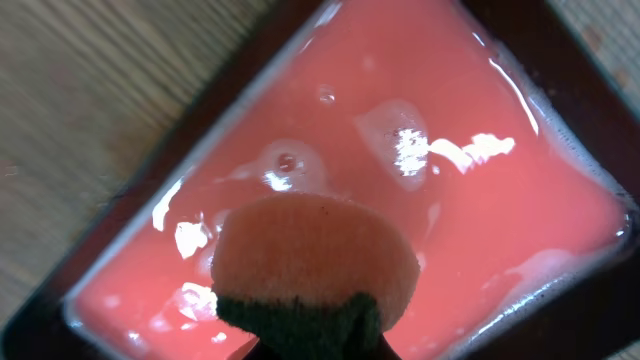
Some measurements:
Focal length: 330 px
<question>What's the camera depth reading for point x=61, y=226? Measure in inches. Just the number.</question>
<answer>7.1</answer>
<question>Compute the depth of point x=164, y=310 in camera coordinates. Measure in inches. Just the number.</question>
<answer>7.2</answer>
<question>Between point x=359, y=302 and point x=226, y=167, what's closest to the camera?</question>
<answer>point x=359, y=302</answer>
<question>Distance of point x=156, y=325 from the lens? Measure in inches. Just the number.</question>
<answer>7.3</answer>
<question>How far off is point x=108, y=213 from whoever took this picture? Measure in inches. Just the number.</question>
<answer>7.0</answer>
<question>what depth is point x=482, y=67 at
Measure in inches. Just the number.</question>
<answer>5.3</answer>
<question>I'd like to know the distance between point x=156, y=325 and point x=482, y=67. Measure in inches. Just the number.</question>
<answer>8.4</answer>
